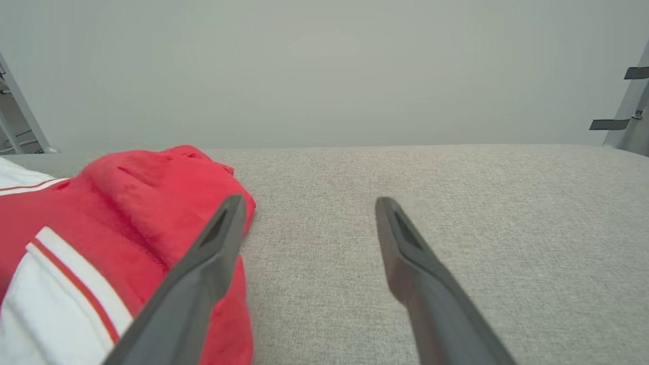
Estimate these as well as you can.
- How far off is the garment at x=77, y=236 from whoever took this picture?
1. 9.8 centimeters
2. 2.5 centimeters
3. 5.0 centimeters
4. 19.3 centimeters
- 4.
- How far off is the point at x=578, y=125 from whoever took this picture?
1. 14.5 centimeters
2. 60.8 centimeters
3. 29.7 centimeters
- 2.
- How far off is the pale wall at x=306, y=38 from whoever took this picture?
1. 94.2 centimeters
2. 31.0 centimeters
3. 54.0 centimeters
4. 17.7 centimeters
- 3.
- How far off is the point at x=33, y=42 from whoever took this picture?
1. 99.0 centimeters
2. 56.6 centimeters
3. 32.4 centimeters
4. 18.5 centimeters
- 2.
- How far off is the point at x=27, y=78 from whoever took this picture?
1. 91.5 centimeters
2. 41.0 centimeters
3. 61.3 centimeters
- 3.
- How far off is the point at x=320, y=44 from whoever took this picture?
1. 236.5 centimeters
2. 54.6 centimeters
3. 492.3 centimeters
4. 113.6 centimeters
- 2.
